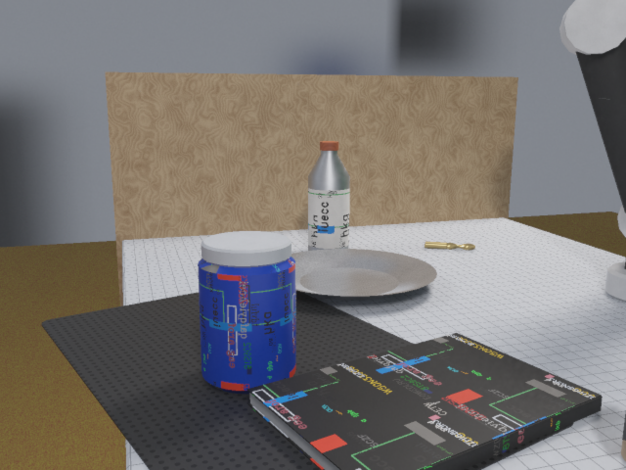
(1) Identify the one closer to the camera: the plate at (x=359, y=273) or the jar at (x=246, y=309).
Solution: jar
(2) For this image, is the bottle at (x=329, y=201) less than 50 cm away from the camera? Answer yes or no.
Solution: No.
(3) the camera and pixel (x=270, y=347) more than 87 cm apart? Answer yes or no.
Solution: No.
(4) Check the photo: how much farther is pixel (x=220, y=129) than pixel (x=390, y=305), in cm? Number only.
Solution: 35.3
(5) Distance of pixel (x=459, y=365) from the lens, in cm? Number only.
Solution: 57.4
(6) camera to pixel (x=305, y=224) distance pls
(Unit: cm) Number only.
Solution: 122.0
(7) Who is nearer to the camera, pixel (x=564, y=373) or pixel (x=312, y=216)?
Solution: pixel (x=564, y=373)
